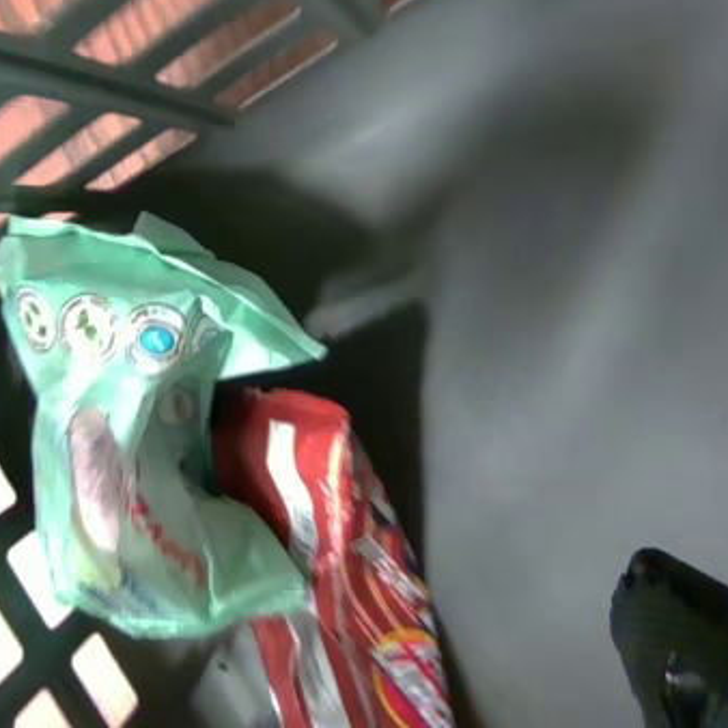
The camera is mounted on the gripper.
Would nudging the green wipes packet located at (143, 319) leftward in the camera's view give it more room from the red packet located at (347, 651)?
yes
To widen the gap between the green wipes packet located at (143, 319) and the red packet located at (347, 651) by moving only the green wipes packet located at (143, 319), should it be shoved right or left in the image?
left
